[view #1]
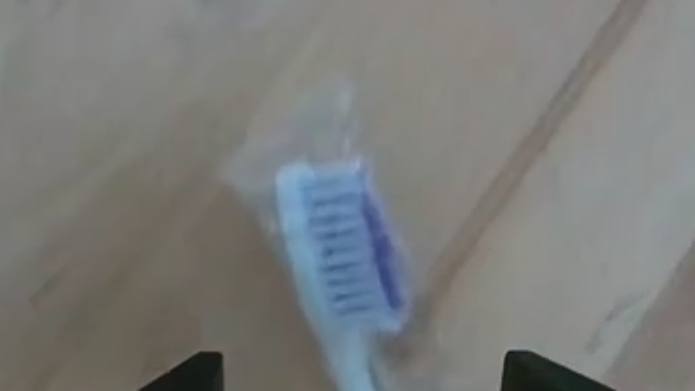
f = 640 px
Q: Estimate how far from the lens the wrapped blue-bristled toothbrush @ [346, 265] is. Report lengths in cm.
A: Around 11.3cm
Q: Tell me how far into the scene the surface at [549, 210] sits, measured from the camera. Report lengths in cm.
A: Around 13.2cm
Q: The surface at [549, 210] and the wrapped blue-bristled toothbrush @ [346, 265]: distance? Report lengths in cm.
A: Around 4.6cm
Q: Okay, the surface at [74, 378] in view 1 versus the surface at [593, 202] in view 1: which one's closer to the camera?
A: The surface at [74, 378] in view 1
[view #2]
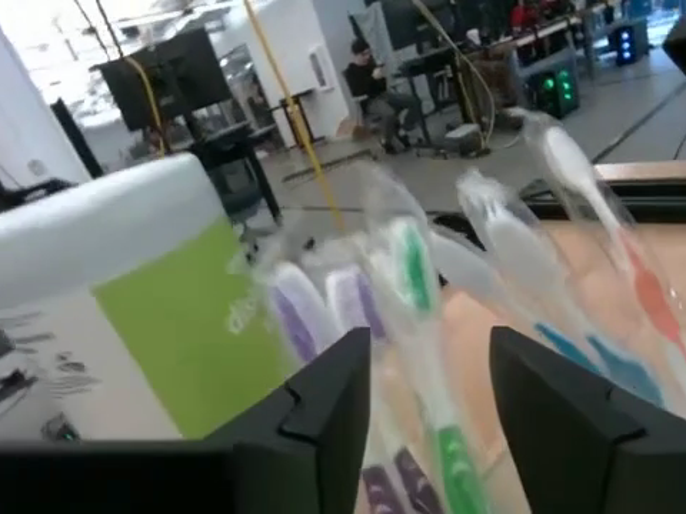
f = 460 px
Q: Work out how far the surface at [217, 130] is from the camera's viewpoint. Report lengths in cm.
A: Around 243.6cm
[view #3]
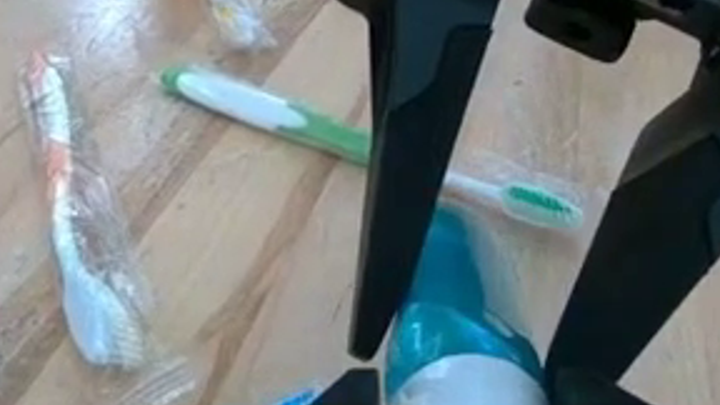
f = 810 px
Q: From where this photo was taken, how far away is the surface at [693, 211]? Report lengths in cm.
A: Around 12.3cm
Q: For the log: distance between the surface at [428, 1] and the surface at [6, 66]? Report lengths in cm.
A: Around 27.9cm
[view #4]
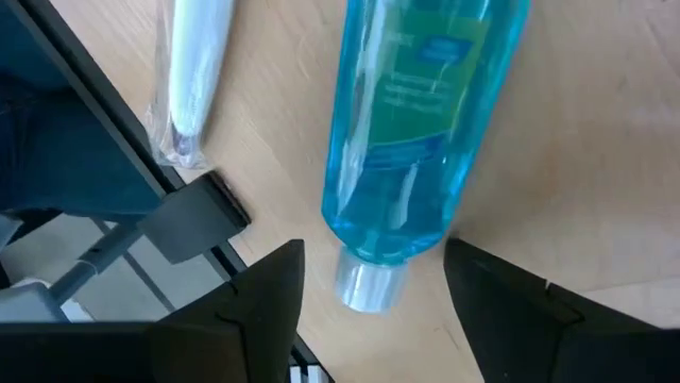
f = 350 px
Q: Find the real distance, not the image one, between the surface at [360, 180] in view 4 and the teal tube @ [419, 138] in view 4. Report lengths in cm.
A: Around 1.8cm
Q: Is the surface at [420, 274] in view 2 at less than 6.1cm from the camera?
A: No
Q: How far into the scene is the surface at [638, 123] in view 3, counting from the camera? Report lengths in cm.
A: Around 37.7cm
